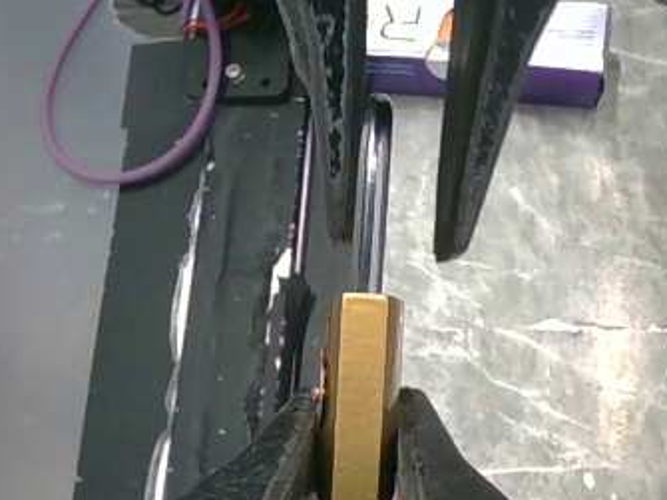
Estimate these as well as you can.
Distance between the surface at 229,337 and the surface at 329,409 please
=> about 14.3 in
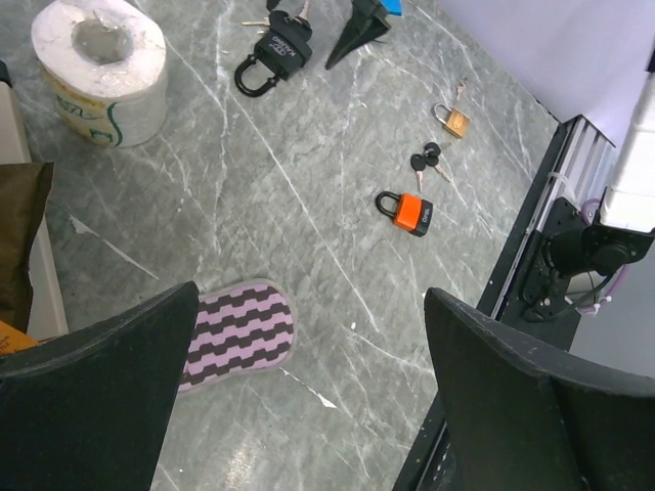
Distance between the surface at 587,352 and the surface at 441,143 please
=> about 14.6 in
